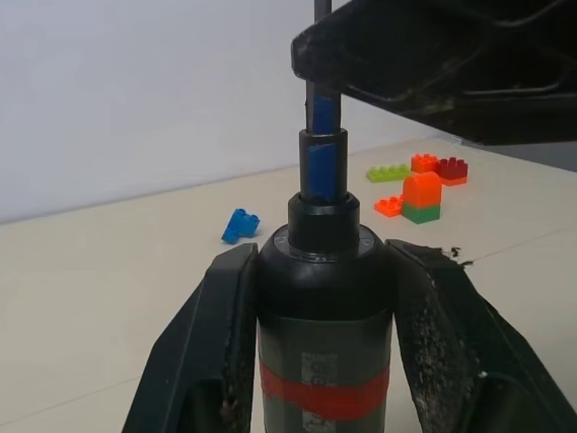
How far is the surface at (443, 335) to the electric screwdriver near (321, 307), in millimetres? 25
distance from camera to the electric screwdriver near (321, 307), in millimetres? 82
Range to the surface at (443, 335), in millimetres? 65
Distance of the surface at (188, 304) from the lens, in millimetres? 72
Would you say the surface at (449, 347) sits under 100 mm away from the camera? yes
